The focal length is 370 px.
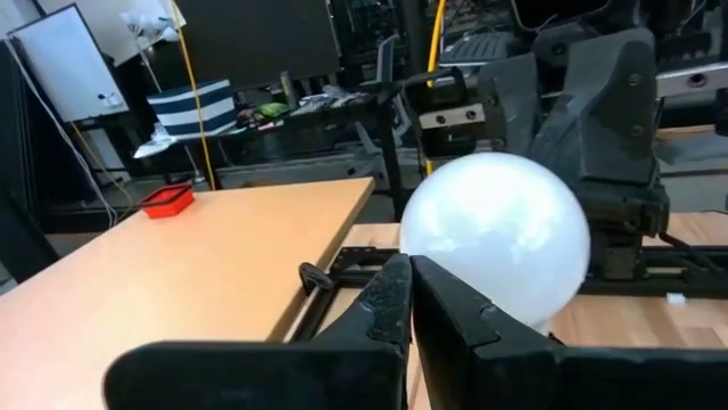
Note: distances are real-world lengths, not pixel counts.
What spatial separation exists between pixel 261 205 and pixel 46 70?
3.685 meters

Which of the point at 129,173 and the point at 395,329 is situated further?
the point at 129,173

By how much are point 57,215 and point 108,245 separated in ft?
11.345

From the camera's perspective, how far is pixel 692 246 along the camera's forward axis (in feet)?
1.427

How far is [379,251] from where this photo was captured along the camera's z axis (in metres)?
0.576

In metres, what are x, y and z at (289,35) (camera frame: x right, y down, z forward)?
(-0.652, -1.444, 3.067)

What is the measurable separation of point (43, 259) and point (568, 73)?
5.398 ft

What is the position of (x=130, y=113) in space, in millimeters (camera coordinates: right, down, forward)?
(-2152, -864, 3311)

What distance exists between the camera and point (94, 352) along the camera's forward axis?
1.795 ft

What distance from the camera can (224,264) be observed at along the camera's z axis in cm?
69.1

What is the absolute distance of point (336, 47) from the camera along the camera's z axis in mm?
3051

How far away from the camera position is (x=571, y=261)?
0.113 m

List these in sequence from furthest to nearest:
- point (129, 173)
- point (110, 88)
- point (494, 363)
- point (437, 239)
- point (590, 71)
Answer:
point (129, 173) > point (110, 88) > point (590, 71) > point (437, 239) > point (494, 363)

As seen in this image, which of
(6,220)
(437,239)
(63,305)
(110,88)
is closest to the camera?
(437,239)

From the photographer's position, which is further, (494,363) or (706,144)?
(706,144)

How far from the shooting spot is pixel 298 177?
3.065 meters

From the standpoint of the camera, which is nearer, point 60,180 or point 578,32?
point 578,32

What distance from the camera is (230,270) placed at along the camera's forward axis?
67.0 cm

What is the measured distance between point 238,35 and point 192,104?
5.358 ft

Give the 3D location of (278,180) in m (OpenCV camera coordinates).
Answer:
(-0.753, -0.237, 3.109)

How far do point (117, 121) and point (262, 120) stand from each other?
236.0cm

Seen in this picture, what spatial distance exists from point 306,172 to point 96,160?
2258 mm

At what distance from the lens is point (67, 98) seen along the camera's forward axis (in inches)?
130.98
